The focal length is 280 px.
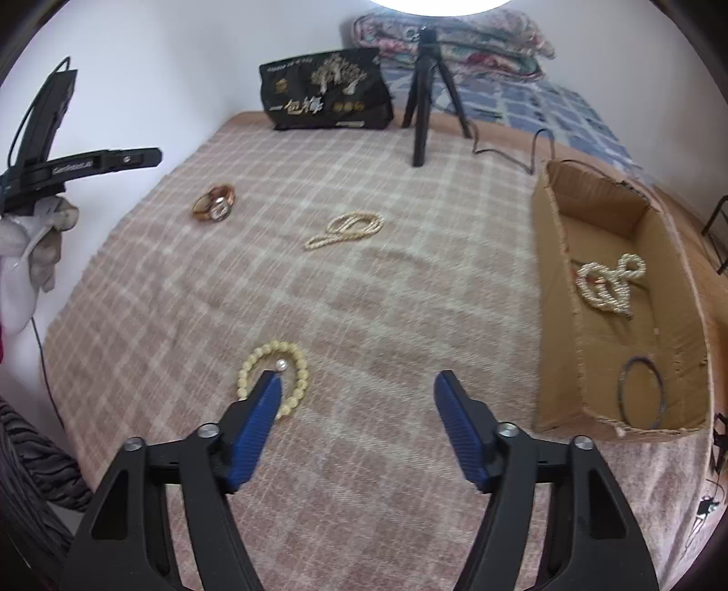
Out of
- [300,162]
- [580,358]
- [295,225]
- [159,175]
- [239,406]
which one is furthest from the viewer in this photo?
[159,175]

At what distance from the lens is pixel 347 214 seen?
0.28 m

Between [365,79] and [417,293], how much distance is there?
1.196 feet

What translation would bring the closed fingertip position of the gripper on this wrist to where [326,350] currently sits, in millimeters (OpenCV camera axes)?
(-25, 0, 76)

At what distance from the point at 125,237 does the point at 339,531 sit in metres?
0.51

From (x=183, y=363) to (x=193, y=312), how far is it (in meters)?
0.05

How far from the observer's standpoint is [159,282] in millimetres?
271

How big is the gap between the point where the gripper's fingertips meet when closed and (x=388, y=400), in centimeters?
6.2

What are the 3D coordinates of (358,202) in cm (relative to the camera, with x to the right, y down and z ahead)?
(0.1, -10.9, 29.4)

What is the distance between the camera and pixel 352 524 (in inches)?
5.36

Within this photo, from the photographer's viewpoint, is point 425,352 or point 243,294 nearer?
point 425,352

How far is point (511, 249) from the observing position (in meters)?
0.24

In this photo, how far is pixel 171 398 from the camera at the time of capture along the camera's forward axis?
197 mm

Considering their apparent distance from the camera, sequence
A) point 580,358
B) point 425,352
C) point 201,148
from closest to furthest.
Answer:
1. point 580,358
2. point 425,352
3. point 201,148

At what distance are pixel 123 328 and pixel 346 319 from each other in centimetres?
26.9

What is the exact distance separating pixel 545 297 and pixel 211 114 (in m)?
0.72

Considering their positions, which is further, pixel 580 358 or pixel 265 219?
pixel 265 219

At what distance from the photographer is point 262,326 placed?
0.733 feet

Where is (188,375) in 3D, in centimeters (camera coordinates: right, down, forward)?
(-14.9, 6.4, 20.8)

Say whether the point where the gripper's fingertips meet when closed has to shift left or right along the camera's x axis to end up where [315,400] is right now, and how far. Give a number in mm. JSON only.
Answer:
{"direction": "left", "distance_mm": 31}

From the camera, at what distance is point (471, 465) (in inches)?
2.66

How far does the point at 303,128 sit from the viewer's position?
0.44 metres

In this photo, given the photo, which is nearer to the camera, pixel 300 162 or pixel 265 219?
pixel 265 219

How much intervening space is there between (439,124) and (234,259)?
1.307 ft

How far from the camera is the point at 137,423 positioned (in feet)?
0.61

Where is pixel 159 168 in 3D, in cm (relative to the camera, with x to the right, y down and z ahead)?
(-41.5, -28.0, 42.8)

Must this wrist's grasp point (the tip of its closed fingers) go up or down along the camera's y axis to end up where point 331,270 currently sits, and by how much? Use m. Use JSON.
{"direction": "up", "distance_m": 0.064}
